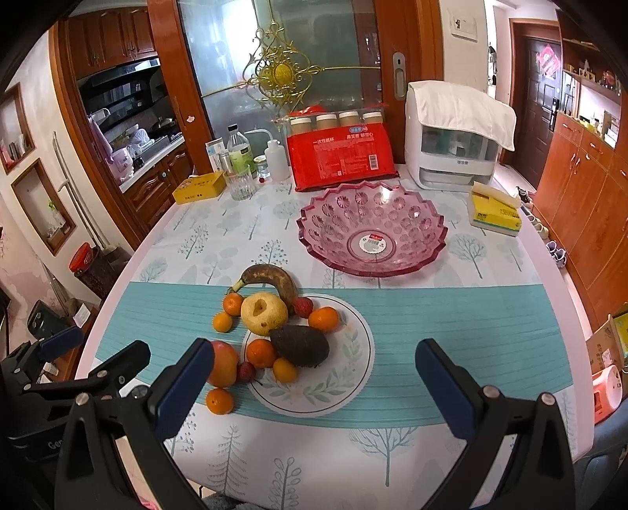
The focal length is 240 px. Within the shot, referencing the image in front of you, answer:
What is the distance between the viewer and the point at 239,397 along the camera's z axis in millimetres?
307

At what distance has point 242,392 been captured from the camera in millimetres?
311

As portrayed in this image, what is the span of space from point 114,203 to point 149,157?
550 mm

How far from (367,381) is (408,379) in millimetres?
59

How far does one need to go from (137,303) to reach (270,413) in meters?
0.41

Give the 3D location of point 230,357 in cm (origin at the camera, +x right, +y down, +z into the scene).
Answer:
(-11.5, 12.0, 29.8)

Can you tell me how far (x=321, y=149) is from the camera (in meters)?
0.57

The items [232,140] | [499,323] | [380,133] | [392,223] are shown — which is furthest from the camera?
[232,140]

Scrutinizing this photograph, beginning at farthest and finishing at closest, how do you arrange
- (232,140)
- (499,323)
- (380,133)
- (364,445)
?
(232,140) → (380,133) → (499,323) → (364,445)

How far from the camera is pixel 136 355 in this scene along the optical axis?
0.11 metres

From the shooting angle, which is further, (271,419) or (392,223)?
(392,223)

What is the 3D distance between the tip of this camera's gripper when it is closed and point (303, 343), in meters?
0.19

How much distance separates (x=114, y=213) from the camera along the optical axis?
3.344 ft

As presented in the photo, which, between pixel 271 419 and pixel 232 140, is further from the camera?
pixel 232 140

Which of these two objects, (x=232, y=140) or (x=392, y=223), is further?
(x=232, y=140)

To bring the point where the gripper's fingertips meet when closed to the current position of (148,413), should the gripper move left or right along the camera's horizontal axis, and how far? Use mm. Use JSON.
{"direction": "left", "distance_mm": 58}

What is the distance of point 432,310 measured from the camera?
1.183 ft

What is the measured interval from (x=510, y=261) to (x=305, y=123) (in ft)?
1.96

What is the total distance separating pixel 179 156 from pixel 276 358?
1.95 m

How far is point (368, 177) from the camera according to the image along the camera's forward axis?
0.64m

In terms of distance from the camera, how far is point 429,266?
420mm

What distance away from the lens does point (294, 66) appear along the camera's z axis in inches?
20.90

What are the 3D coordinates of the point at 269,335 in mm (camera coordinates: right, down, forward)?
(-66, 95, 338)

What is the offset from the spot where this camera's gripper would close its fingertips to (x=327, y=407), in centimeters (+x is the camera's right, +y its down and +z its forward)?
(1.7, 15.0, 15.9)

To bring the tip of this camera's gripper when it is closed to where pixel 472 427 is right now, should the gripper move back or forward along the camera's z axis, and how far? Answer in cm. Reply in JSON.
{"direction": "back", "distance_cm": 7.4}

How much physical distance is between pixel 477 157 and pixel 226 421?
2.582 feet

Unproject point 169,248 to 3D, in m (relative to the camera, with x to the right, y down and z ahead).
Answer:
(-0.398, -0.059, 0.567)
